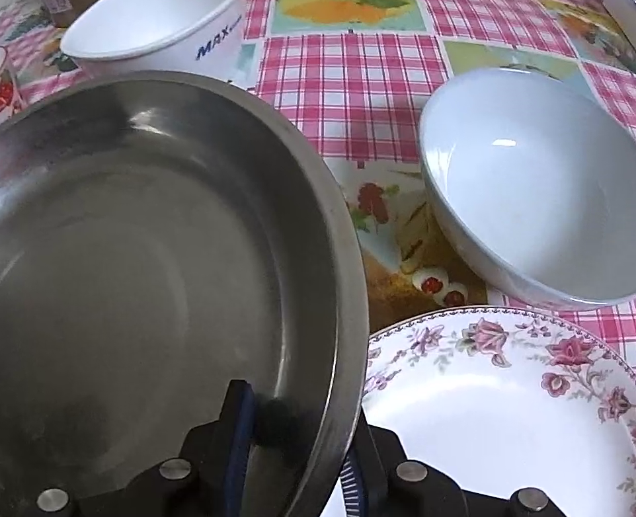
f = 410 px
Question: Is the pale blue bowl at x=549, y=185 nearer to the point the photo was taken from than pixel x=289, y=182? True or false?
Answer: False.

Question: What's the depth of pixel x=196, y=318 in this frame?
Answer: 137 mm.

Question: is pixel x=461, y=172 closer than 100 mm to the camera
True or false?
Answer: False.

Question: What's the straight distance from pixel x=414, y=249 over to the floral plate at x=496, y=456?
Answer: 95 mm.

Question: Who's closer to the camera, pixel x=414, y=249 or the floral plate at x=496, y=456?
Answer: The floral plate at x=496, y=456.

